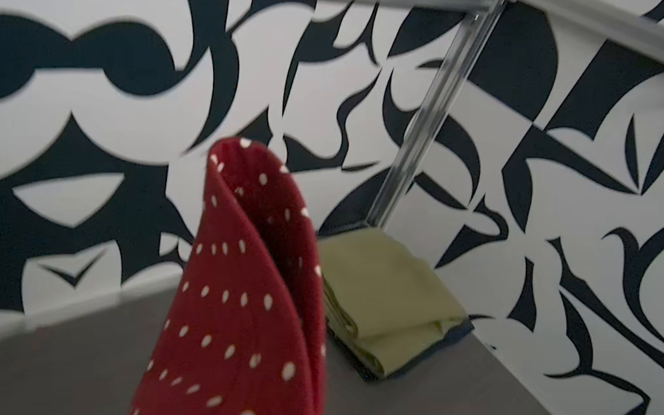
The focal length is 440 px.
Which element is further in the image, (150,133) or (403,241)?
(403,241)

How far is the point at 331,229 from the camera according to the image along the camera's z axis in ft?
2.85

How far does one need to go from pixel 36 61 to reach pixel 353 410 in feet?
1.69

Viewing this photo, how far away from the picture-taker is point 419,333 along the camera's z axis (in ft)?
2.10

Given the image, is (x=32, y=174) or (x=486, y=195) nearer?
(x=32, y=174)

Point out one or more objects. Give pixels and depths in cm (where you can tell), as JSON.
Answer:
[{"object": "olive-green skirt", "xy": [380, 300], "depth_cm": 64.7}, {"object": "cloth", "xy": [223, 346]}]

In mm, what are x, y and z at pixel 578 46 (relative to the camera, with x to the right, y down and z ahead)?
(328, -205, 673)

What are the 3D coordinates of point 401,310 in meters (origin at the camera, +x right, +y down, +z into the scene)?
(0.092, 0.136, 0.643)

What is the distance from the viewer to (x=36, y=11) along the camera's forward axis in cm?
33.4

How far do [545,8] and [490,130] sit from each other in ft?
0.58

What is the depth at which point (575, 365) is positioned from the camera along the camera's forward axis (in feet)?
2.42

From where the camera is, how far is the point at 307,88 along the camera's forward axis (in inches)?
24.00

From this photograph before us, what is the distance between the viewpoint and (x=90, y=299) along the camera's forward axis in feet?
1.80

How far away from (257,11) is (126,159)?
0.22 m

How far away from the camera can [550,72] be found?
70.1cm

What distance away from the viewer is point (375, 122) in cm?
76.2

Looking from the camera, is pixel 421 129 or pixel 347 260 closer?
pixel 347 260

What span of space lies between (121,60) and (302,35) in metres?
0.23
